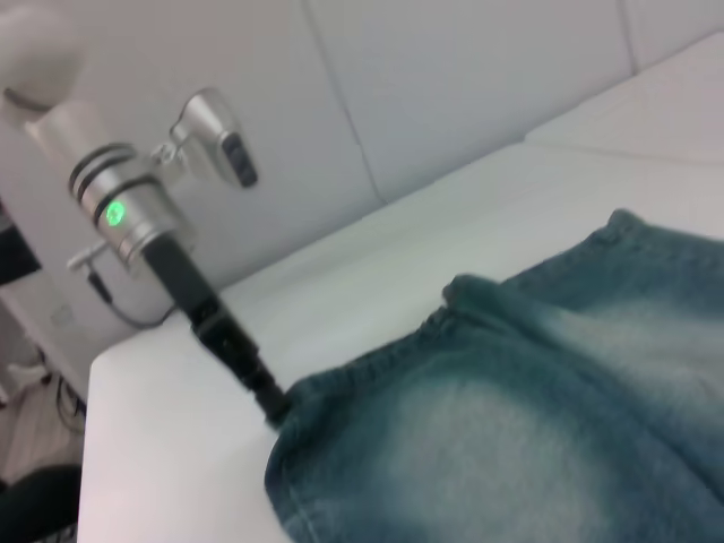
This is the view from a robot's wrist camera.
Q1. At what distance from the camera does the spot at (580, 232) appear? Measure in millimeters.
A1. 597 millimeters

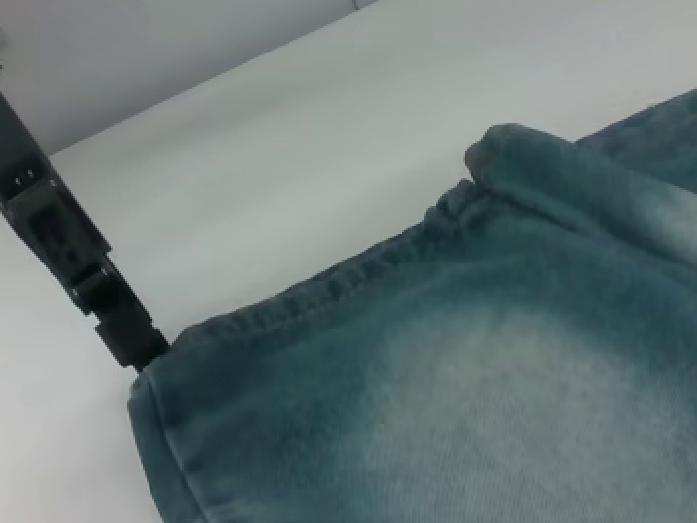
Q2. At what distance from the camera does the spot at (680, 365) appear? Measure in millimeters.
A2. 397 millimeters

